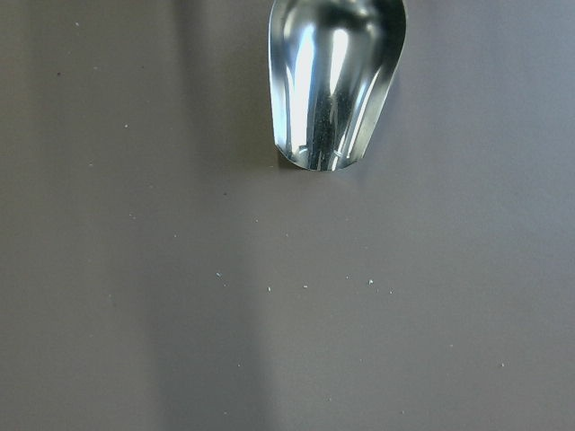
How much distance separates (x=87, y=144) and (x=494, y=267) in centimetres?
34.0

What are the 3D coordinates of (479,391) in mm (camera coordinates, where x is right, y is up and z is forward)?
(150, -140, 326)

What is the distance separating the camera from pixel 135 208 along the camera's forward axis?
336 millimetres

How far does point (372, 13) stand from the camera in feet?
0.98

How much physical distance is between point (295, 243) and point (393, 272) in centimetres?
8.1

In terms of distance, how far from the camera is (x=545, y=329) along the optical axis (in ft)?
1.06

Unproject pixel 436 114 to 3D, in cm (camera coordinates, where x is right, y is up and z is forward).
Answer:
(11.6, 7.9, 32.8)

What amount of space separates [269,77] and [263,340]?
0.691 ft

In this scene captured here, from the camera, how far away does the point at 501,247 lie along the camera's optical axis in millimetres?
326

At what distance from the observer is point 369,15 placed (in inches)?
11.76

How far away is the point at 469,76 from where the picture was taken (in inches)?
12.86

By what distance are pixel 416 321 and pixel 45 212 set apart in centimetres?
31.1

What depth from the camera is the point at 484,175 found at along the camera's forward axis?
32.6 cm

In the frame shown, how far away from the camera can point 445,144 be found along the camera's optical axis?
32.7cm

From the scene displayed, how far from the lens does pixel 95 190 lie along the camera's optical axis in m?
0.34

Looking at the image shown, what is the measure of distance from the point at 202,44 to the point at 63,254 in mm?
204

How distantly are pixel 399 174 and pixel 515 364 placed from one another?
0.17 meters

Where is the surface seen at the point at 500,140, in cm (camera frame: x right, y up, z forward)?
(16.7, 5.8, 32.6)
